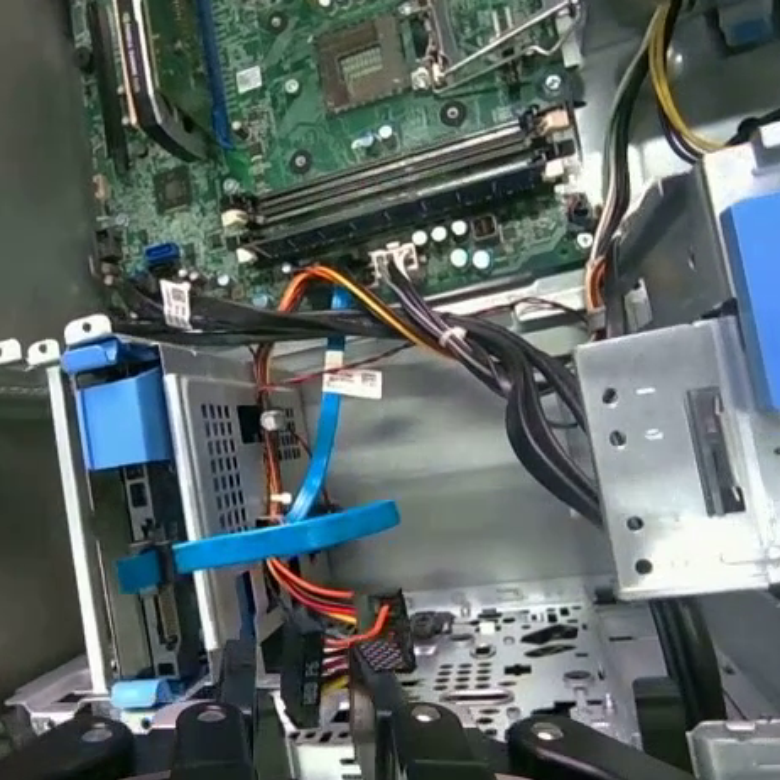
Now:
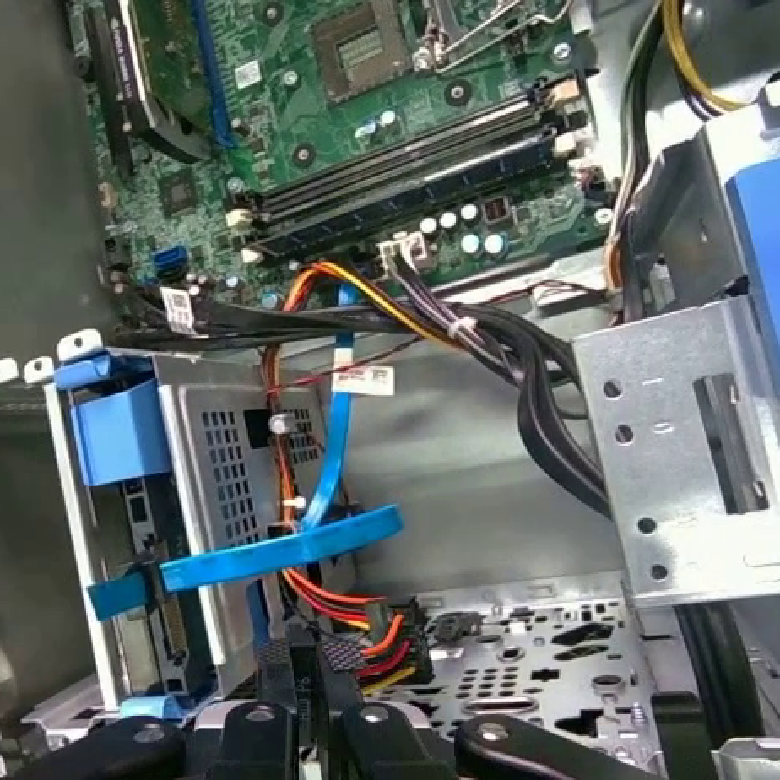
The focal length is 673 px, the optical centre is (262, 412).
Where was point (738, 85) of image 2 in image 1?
[712, 127]
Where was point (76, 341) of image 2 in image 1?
[85, 326]
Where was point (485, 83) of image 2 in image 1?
[479, 107]
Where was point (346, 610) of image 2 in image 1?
[331, 603]
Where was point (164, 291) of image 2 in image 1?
[164, 284]
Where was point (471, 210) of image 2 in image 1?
[461, 226]
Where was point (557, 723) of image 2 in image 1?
[533, 712]
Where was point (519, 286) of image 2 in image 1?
[502, 301]
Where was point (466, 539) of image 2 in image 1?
[439, 542]
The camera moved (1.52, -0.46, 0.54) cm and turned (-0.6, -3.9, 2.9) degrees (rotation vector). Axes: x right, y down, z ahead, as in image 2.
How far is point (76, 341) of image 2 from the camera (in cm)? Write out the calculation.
In image 1: (85, 326)
Lens distortion: small
Without the rotation = (85, 326) rotated by (0.6, 3.9, -2.9) degrees = (129, 328)
Disparity in x = 129 - 76 = 53 px
Pixels from centre = 129 - 262 = -133 px
Depth = (focal length × move right - pixels from centre × move ahead) / disparity = (673 × 1.52 - (-133) × 0.54) / 53 = (1022.96 - (-71.82)) / 53 = 1094.78 / 53 = 20.7 cm
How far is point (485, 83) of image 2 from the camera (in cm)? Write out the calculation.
In image 1: (479, 107)
Lens distortion: small
Without the rotation = (479, 107) rotated by (0.6, 3.9, -2.9) degrees = (515, 79)
Disparity in x = 515 - 485 = 30 px
Pixels from centre = 515 - 262 = 253 px
Depth = (focal length × move right - pixels from centre × move ahead) / disparity = (673 × 1.52 - 253 × 0.54) / 30 = (1022.96 - 136.62) / 30 = 886.34 / 30 = 29.5 cm
